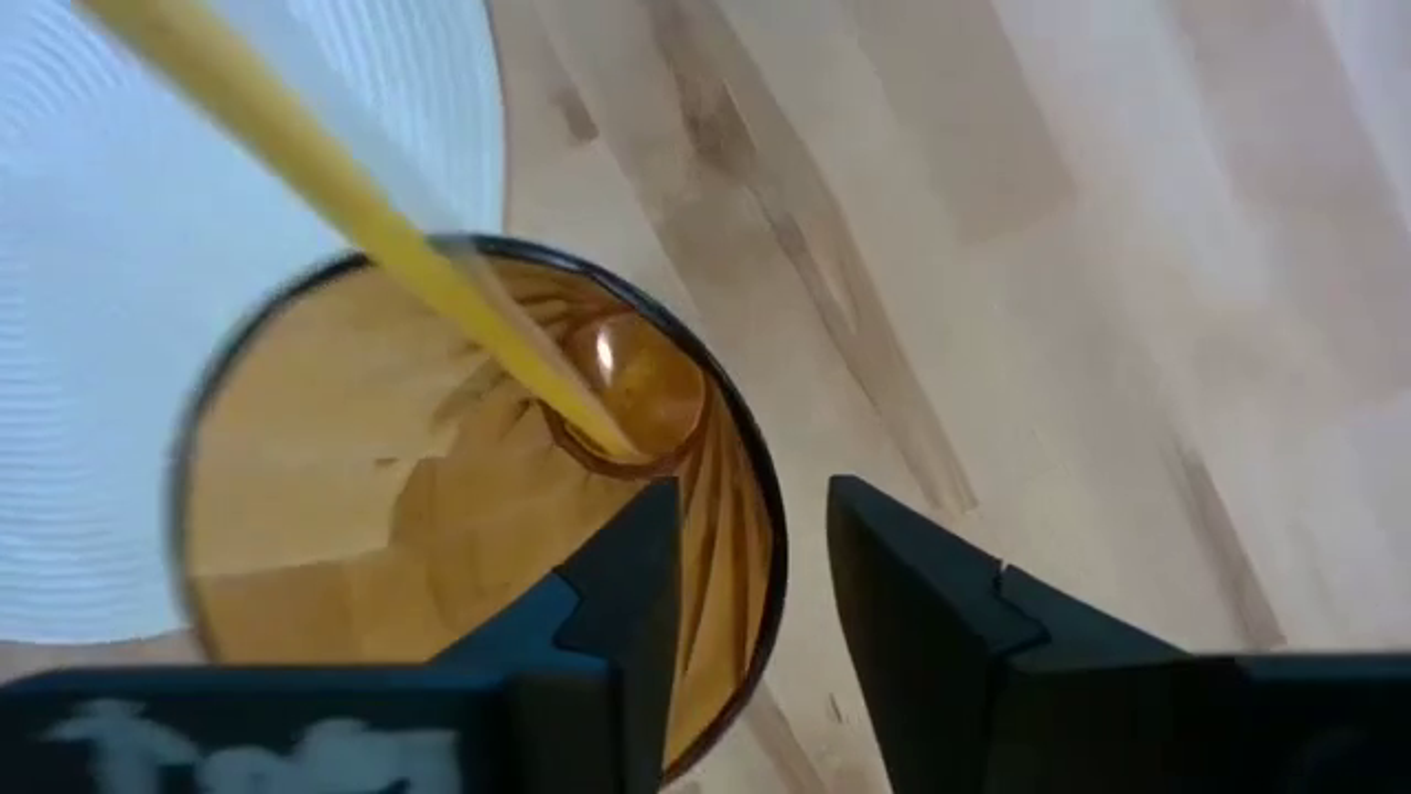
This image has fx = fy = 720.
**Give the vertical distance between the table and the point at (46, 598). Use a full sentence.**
The point at (46, 598) is 0.0 centimetres above the table.

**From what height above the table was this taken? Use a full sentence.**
The lens's height over the table is 24.9 centimetres.

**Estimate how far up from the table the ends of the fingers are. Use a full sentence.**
To bring its tips level with the table, the hand must descend 14.3 centimetres.

